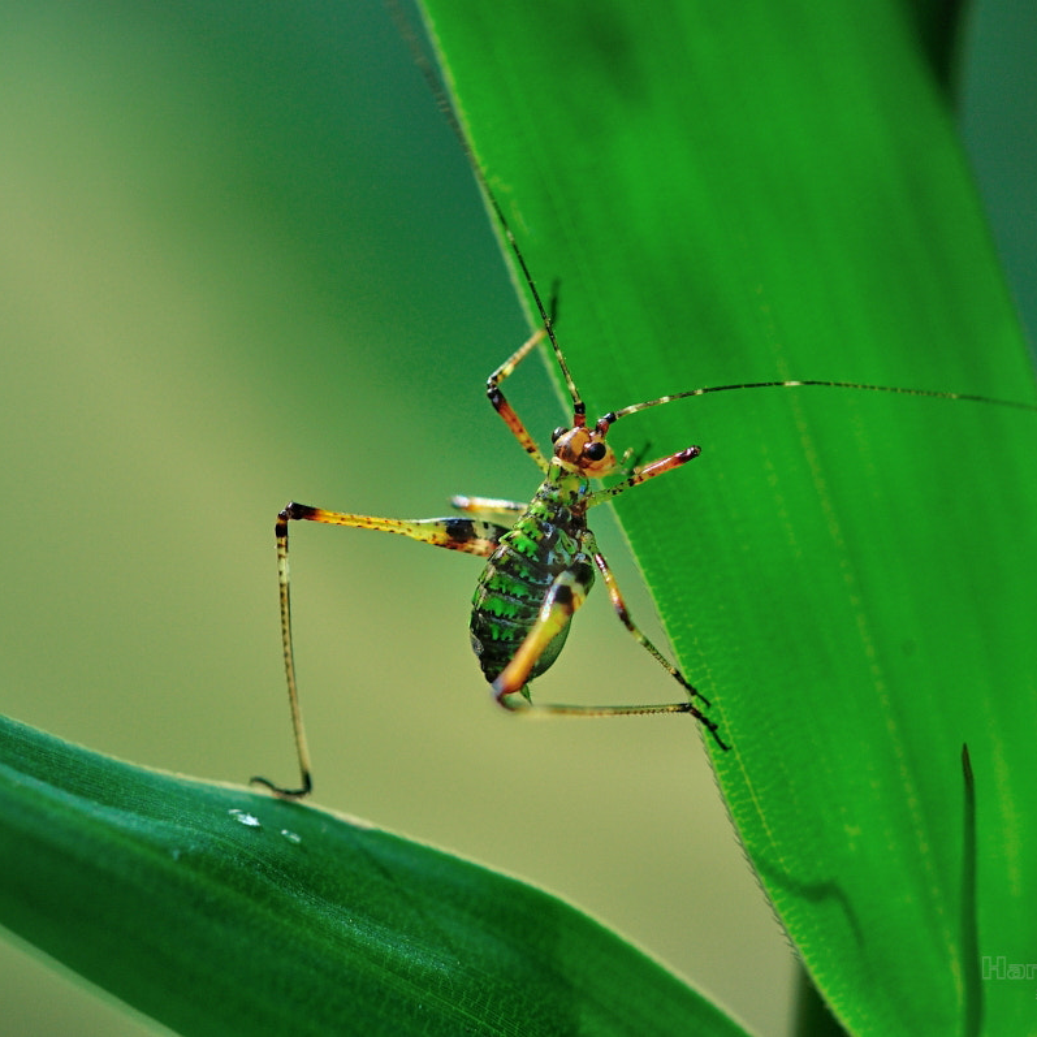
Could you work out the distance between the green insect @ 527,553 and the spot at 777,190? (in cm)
1.9cm
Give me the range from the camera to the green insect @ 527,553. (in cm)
4.6cm
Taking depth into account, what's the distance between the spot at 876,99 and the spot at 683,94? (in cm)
0.5cm
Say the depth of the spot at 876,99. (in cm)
3.0cm
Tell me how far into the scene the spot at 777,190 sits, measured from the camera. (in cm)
3.0cm
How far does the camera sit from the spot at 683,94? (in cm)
3.0cm
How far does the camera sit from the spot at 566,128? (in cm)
3.0cm
